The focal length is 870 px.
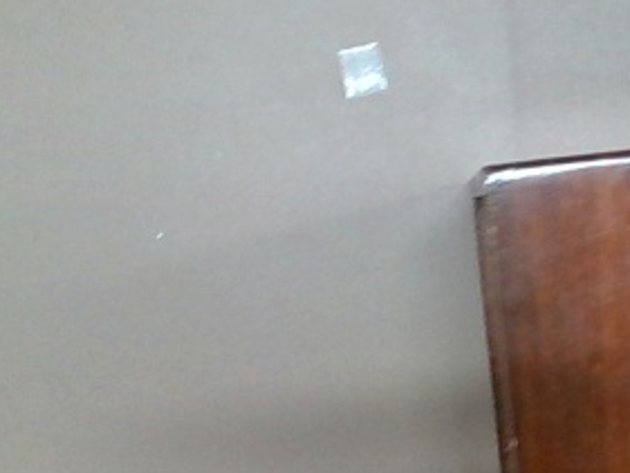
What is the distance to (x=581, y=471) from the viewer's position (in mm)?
338

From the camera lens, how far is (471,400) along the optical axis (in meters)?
0.549

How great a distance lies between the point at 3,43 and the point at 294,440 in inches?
12.19

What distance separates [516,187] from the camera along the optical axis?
0.339 meters

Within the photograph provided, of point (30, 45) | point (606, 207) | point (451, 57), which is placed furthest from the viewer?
point (30, 45)

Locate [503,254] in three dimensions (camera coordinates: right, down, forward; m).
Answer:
(0.075, 0.007, 0.340)

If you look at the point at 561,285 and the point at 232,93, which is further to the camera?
the point at 232,93

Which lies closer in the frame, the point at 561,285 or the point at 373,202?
the point at 561,285

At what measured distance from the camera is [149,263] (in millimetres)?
576

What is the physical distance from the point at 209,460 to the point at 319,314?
122 mm

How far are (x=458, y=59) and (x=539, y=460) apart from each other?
0.286 meters

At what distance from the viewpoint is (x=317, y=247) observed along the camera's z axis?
0.560m

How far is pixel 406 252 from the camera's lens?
0.552 metres

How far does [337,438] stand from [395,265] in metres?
0.120

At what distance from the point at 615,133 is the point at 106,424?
0.379m

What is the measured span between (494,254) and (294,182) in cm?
23.5

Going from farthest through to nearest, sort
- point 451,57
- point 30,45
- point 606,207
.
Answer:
point 30,45
point 451,57
point 606,207

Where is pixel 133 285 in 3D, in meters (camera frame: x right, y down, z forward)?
(-0.115, 0.033, 0.578)

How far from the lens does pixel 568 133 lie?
53.6 cm

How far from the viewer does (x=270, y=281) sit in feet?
1.855

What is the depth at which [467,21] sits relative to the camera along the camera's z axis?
0.543m

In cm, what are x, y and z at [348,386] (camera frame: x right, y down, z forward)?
(2.3, 9.8, 56.0)

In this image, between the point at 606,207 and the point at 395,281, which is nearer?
the point at 606,207
